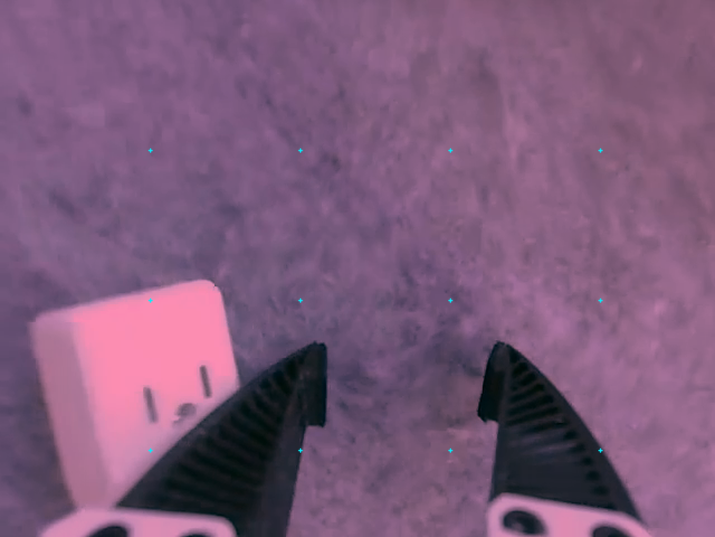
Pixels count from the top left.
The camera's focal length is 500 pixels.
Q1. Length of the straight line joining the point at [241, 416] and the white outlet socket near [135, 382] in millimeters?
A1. 21 mm

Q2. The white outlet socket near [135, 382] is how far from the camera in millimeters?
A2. 97 mm

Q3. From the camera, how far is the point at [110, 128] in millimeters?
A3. 119 mm

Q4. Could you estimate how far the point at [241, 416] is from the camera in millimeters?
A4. 96 mm

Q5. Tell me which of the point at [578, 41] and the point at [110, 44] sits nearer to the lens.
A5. The point at [110, 44]

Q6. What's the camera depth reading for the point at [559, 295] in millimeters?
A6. 136 mm

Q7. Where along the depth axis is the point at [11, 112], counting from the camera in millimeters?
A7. 115 mm

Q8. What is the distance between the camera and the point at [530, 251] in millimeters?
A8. 136 mm

